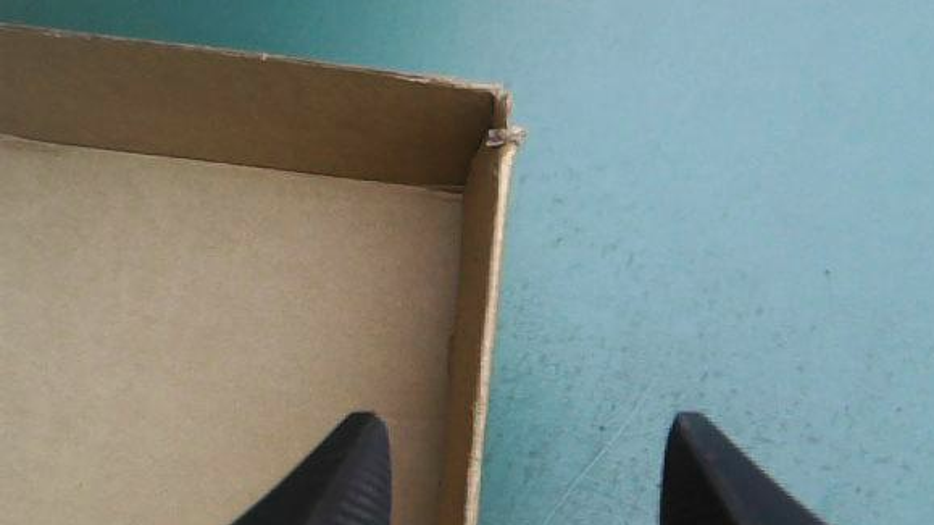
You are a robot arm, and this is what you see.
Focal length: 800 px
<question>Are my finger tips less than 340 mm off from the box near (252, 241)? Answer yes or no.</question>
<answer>yes</answer>
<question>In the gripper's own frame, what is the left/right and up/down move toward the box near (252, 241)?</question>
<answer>left: 105 mm / down: 31 mm</answer>
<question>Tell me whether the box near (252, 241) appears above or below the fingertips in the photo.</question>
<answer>above</answer>
